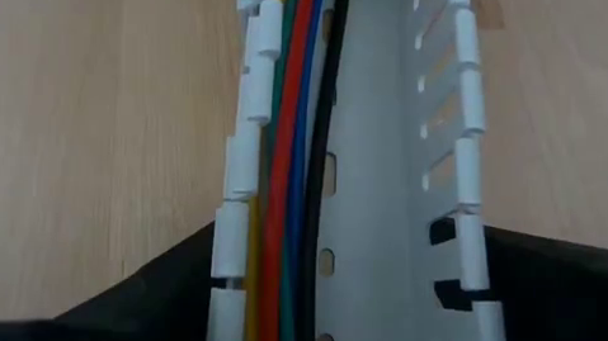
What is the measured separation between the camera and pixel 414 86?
4.64 inches

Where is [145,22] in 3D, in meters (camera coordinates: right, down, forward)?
(-0.052, -0.048, 0.131)

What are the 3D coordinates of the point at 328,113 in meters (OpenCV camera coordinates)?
(0.007, -0.016, 0.117)

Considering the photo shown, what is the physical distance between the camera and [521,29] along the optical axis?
0.142 meters

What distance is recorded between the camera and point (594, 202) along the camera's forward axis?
0.411 feet

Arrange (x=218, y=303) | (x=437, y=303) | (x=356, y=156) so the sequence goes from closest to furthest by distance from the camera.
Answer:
(x=218, y=303) → (x=437, y=303) → (x=356, y=156)

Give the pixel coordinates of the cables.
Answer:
[295, 161]

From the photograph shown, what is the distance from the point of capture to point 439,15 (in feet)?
0.355

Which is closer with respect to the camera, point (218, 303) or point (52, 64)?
point (218, 303)

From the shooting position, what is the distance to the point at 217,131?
0.122m

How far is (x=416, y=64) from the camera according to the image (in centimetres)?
11.8

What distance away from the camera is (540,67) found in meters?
0.138

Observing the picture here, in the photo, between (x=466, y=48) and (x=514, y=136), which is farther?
(x=514, y=136)

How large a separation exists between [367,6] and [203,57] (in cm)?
5.5

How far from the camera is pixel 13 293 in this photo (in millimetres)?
105

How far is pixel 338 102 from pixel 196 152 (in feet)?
0.147

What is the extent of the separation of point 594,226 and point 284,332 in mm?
98
